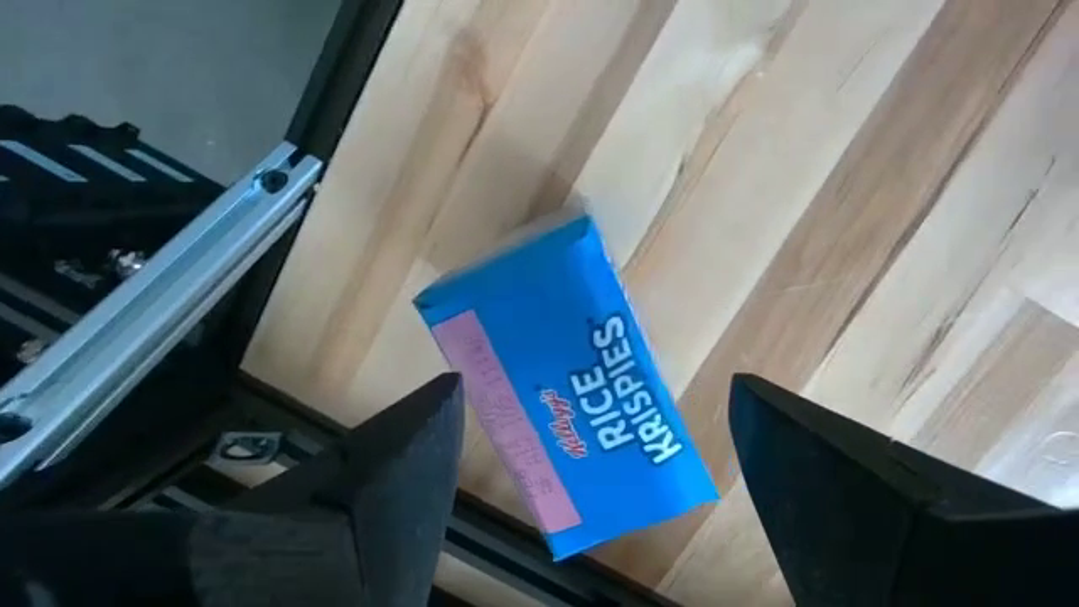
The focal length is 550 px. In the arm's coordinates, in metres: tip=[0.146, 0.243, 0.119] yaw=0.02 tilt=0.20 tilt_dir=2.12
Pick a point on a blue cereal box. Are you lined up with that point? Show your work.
Blue cereal box: pixel (530, 319)
Going straight down, the gripper lands at: (602, 388)
Gap right in the image ≈ -0.015 m
Gap up in the image ≈ 0.014 m
Image right, in the arm's axes = (cos(yaw), sin(yaw)) = (cos(0.02), sin(0.02)) = (1.000, 0.020)
Image up, in the arm's axes = (-sin(yaw), cos(yaw)) = (-0.020, 1.000)
Move = gap right × image right + gap up × image up = -0.015 × (1.000, 0.020) + 0.014 × (-0.020, 1.000) = (-0.015, 0.014) m
Goal = tip + move = (0.146, 0.243) + (-0.015, 0.014) = (0.131, 0.257) m
Distance to move = √((-0.015)² + 0.014²) = 0.021 m
Lined up (within 0.02 m)? 0.021 ≥ 0.02, so no
